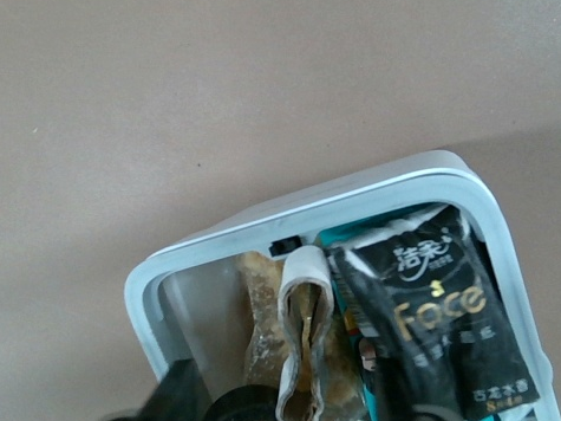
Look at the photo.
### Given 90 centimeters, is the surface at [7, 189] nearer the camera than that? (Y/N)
Y

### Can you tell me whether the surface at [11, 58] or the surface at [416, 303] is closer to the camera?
surface at [416, 303]

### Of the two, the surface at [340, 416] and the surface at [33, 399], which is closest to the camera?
surface at [340, 416]

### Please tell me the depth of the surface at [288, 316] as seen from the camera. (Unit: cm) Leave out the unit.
15.7

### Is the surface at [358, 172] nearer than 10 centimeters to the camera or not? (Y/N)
N

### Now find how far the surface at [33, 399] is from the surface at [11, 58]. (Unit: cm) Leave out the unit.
26.9

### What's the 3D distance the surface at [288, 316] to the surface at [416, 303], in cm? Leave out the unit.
4.3

